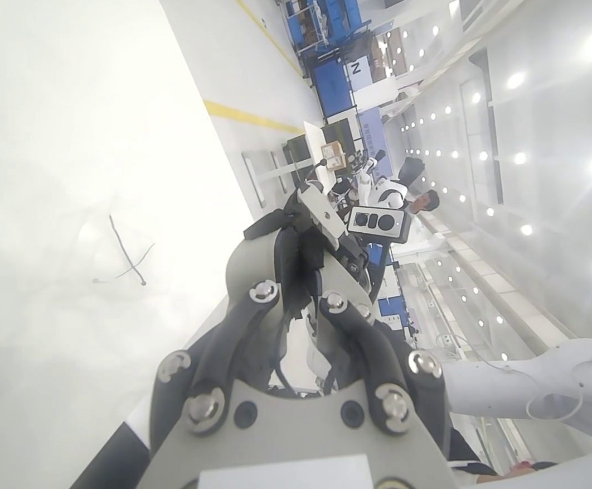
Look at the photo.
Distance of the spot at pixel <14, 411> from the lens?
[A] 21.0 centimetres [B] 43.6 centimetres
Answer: [A] 21.0 centimetres
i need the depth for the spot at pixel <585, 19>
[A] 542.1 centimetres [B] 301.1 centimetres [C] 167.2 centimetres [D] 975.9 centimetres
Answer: [B] 301.1 centimetres
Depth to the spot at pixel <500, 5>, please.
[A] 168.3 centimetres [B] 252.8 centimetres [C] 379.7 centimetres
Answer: [C] 379.7 centimetres
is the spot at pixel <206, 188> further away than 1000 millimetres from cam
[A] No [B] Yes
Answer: [A] No
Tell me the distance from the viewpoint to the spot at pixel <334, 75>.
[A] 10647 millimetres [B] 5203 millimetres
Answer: [B] 5203 millimetres
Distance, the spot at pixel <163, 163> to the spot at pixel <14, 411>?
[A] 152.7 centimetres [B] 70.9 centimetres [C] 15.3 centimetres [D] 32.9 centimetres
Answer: [D] 32.9 centimetres
